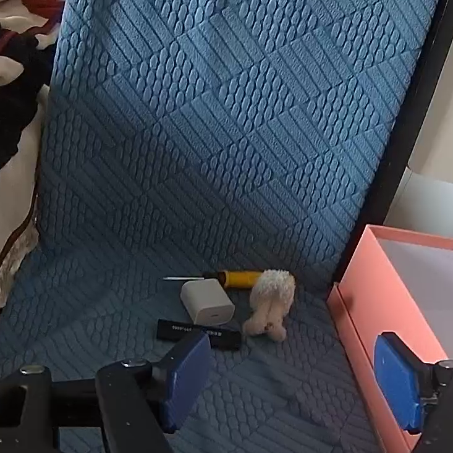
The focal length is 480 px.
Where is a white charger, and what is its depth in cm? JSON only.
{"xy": [206, 301], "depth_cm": 45.5}
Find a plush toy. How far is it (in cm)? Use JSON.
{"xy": [270, 304], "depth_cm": 45.9}
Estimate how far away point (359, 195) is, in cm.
50.4
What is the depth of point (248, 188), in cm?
49.0
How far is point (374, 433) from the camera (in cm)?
41.4
